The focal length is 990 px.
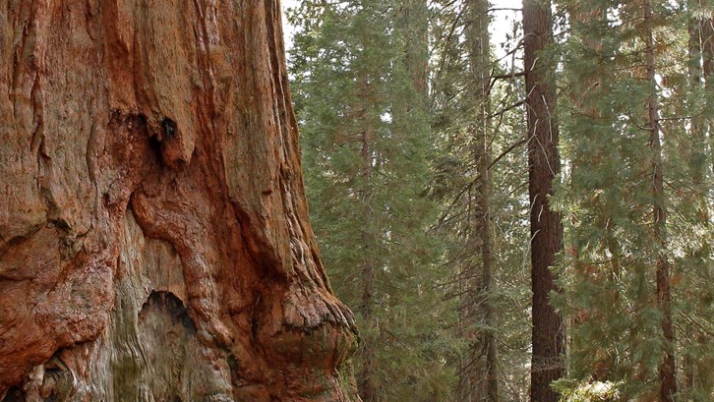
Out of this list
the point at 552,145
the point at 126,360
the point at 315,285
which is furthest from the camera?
the point at 552,145

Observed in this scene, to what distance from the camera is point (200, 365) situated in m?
6.04

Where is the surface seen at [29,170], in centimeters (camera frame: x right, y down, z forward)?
(-176, -16, 518)

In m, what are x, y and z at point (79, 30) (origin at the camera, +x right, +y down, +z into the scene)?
(-1.64, -1.00, 5.69)

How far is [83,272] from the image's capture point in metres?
5.37

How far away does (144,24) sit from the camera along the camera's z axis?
6.03 meters

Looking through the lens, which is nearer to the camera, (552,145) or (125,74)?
(125,74)

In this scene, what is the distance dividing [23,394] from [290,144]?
2.74 m

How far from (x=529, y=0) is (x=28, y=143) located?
13.8 m

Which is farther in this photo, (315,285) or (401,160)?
(401,160)

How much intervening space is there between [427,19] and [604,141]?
8577 mm

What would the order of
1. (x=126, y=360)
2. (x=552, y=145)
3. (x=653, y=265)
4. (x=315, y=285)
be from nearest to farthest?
(x=126, y=360)
(x=315, y=285)
(x=653, y=265)
(x=552, y=145)

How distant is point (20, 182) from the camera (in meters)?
5.13

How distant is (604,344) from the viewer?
46.7 ft

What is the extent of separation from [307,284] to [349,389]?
0.77 m

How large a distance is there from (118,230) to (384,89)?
13012 millimetres

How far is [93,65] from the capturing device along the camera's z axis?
18.9ft

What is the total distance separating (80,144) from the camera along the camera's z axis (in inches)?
217

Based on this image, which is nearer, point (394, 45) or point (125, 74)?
point (125, 74)

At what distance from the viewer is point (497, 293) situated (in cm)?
1889

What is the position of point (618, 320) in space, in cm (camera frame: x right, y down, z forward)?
(352, 162, 1398)

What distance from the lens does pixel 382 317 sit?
57.5ft

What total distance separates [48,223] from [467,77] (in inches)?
650
